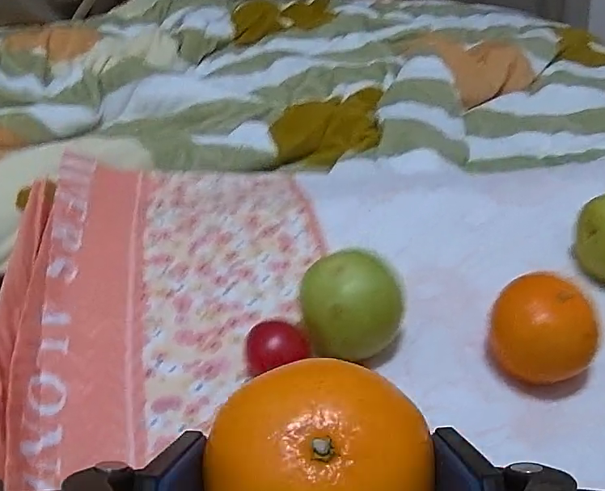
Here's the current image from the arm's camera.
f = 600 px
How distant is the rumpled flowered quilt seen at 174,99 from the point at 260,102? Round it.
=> ~13 centimetres
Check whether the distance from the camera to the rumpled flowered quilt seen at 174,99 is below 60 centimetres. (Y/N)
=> N
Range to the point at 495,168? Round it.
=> That's 80 centimetres.
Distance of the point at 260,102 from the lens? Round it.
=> I'd estimate 88 centimetres.
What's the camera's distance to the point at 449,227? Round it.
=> 38 centimetres.
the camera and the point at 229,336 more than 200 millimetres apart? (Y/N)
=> Y
